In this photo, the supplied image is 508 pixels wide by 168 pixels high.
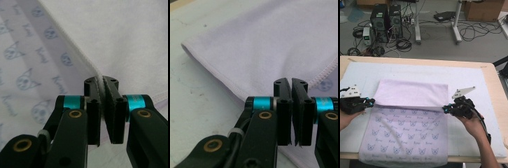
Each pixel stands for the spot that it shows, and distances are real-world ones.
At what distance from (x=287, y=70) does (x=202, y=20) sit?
0.640 feet

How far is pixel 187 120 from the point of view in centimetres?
18.0

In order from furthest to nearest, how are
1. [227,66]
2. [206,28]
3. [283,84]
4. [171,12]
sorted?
[171,12] → [206,28] → [227,66] → [283,84]

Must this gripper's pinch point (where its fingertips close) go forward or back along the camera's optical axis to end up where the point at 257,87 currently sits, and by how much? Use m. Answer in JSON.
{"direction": "forward", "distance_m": 0.071}

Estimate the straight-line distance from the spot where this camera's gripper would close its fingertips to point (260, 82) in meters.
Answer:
0.076

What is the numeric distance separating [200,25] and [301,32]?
0.584 feet

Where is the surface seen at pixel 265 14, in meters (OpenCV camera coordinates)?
(0.020, -0.118, 0.256)

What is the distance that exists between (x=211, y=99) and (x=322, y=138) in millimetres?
150

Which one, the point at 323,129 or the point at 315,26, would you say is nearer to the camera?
the point at 323,129

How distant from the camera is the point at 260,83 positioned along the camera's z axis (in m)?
0.184

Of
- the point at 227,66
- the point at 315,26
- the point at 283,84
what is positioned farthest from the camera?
the point at 315,26

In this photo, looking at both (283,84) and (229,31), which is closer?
(283,84)

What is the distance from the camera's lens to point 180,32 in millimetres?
277

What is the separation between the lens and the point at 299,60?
0.195 metres

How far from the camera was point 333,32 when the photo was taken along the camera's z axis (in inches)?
8.44

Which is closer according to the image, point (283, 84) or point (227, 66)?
point (283, 84)

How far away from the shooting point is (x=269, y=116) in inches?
2.82

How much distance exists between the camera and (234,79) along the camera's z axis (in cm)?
19.2

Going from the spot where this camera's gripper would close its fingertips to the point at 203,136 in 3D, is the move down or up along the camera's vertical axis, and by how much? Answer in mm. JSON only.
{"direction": "down", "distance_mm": 47}

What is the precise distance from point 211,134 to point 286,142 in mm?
107

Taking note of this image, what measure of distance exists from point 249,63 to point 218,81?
0.046 meters

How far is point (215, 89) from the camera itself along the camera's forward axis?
0.200m

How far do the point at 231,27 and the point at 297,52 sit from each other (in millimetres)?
111

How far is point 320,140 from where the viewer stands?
68mm

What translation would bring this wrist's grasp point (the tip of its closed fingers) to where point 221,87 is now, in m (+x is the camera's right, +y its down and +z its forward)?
(-0.065, -0.004, 0.088)

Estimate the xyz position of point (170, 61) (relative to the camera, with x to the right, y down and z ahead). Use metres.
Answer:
(-0.120, -0.032, 0.238)

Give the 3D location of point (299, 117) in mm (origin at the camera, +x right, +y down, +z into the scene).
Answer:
(24, 18, 79)
